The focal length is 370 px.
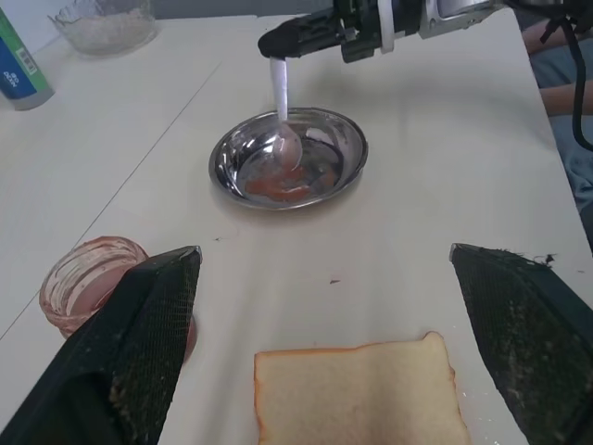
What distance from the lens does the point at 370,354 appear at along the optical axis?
0.218 meters

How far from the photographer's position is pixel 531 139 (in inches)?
13.16

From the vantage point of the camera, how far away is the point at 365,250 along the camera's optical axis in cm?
27.4

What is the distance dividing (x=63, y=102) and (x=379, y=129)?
44.6 cm

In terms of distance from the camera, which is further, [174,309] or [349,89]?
[349,89]

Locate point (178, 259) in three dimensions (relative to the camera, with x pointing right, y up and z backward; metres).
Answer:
(-0.028, -0.007, -0.087)

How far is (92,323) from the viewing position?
0.206 feet

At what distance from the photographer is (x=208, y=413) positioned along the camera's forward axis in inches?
8.36

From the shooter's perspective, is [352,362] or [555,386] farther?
[352,362]

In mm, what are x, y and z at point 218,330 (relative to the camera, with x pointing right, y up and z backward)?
(-52, -68, -247)

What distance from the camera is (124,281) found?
0.241 feet

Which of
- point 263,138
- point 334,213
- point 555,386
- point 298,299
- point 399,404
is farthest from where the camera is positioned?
point 263,138

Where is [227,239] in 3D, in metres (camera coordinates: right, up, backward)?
(-0.056, -0.009, -0.300)

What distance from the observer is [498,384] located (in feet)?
0.262

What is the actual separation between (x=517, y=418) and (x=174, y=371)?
2.82 inches

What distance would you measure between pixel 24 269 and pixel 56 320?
0.176 meters

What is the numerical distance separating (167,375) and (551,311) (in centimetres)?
7.4

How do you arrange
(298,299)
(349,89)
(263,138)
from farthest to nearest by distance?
(349,89)
(263,138)
(298,299)

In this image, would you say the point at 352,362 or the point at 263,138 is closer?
the point at 352,362

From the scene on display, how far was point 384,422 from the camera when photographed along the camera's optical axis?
193 millimetres

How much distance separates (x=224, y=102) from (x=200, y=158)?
11.2cm

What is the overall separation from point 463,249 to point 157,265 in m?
0.077

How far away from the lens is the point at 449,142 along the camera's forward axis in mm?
344
